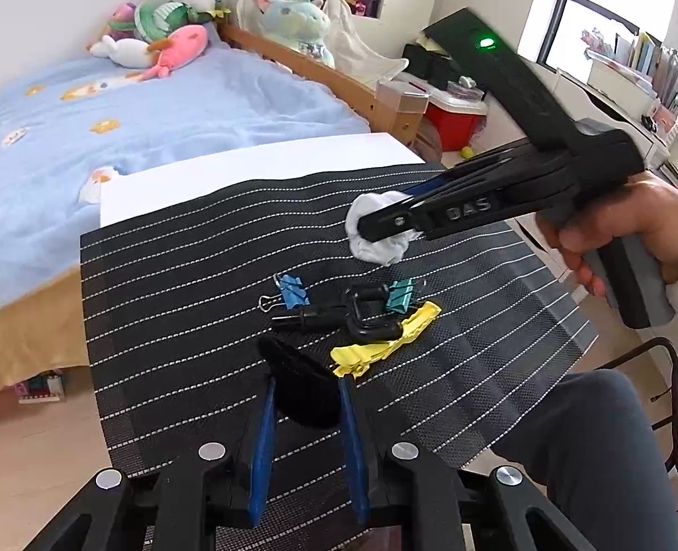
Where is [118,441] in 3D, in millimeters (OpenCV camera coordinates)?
(-128, 96, 151)

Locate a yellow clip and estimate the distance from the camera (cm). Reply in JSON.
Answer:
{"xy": [381, 347], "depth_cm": 21.1}

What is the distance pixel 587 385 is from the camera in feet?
1.023

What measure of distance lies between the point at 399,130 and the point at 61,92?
39.75 inches

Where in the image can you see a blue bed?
(26, 150)

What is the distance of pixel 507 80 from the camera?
12.4 centimetres

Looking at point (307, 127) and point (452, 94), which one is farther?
point (452, 94)

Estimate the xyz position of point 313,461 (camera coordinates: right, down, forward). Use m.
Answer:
(-0.013, 0.103, 0.170)

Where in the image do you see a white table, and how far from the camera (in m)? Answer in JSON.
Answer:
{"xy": [248, 172], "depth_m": 0.340}

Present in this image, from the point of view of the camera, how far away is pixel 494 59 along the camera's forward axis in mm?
121

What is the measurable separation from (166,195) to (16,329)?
345mm

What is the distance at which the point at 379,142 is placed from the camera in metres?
0.447

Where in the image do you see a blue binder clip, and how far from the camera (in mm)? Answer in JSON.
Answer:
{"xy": [290, 288], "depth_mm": 234}

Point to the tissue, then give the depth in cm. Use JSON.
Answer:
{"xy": [381, 252], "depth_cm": 22.8}

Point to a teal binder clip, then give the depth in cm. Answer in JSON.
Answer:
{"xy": [401, 297], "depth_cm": 25.0}

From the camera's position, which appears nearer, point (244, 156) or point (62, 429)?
point (244, 156)

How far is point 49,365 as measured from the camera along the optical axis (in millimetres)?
418

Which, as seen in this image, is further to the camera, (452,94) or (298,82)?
(452,94)

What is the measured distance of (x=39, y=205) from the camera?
34.1cm

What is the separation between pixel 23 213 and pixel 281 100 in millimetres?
507

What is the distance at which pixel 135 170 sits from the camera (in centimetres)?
40.9

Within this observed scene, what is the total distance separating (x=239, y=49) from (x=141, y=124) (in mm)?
557

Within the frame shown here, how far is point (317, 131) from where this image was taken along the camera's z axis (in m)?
0.478
